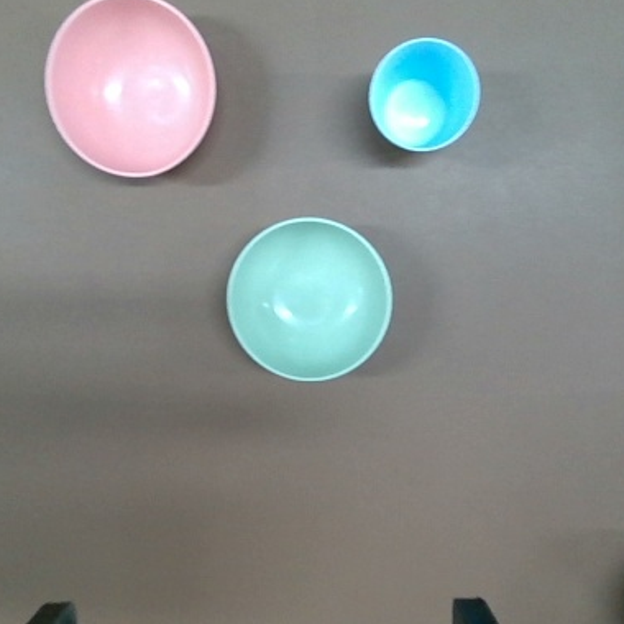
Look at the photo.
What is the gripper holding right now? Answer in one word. Nothing
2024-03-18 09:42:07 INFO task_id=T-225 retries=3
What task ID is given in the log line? T-225
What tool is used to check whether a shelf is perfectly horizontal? A spirit level
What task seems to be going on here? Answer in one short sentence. The robot seems to be getting ready to pick up or arrange some tableware.
Across, is the sage green bowl @ column 309, row 299 bigger than 200mm? Answer yes or no. no
Along the viewing direction, how far away is the sage green bowl @ column 309, row 299 in mm? No need to be exact. 568mm
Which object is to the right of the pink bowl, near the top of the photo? The blue cup
